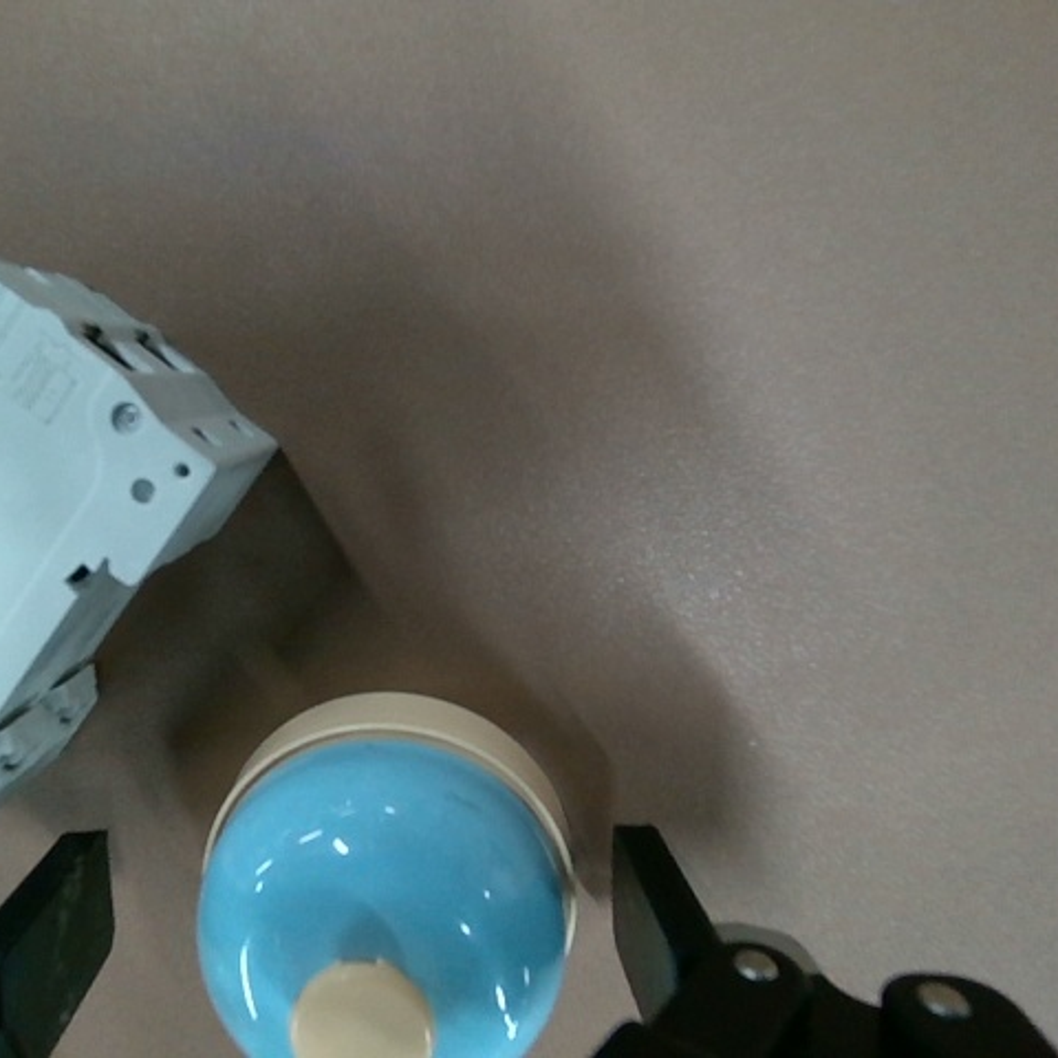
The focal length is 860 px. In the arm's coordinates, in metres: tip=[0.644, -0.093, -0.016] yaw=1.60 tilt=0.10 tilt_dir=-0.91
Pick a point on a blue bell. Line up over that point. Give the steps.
Blue bell: at (386, 893)
Where the gripper would land: (361, 842)
Gap right in the image ≈ 0.011 m
Gap up in the image ≈ 0.018 m, ignoring height (the point only appears below the landing spot because of the viewpoint)
Image right, in the arm's axes = (cos(yaw), sin(yaw)) = (cos(1.60), sin(1.60)) = (-0.029, 1.000)
Image up, in the arm's axes = (-sin(yaw), cos(yaw)) = (-1.000, -0.029)
Move = gap right · image right + gap up · image up = 0.011 · (-0.029, 1.000) + 0.018 · (-1.000, -0.029) = (-0.018, 0.010) m
Goal = tip + move = (0.644, -0.093) + (-0.018, 0.010) = (0.626, -0.083) m
Length of the move = √((-0.018)² + 0.010²) = 0.021 m
Already lined up (within 0.02 m)? 0.021 ≥ 0.02, so no
